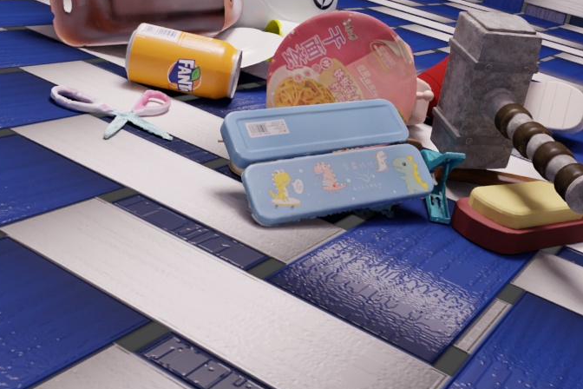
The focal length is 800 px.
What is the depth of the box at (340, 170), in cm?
80.2
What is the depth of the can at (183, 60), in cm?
105.9
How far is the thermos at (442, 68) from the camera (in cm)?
121.8
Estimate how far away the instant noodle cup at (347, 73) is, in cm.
97.4
